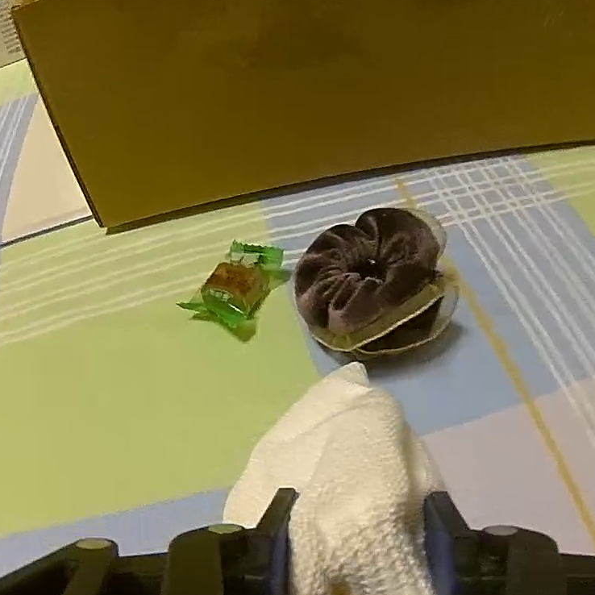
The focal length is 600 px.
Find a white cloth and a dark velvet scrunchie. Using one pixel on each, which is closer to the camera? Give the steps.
White cloth: pixel (343, 448), depth ≈ 14.2 cm
Dark velvet scrunchie: pixel (362, 269), depth ≈ 22.5 cm
Depths: 14.2 < 22.5
Answer: white cloth
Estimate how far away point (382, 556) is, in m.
0.125
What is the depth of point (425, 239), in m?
0.227
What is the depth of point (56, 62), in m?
0.201
